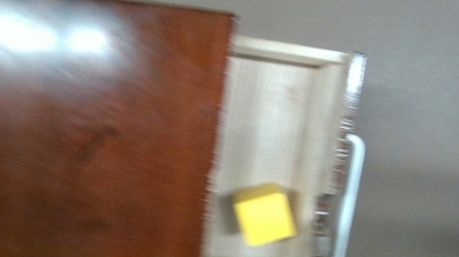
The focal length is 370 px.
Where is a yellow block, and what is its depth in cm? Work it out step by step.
Position in the image: (262, 209)
Opposite edges: (256, 186), (270, 241)
Size in pixels = sqrt((270 - 256)^2 + (241 - 186)^2) = 57 px
Actual size ≈ 6.1 cm
Distance from the camera = focal length * actual size / size in pixels = 370 * 6.1 / 57 = 39.6 cm
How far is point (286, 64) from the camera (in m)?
0.415
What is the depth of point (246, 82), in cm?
41.8
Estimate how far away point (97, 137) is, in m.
0.332
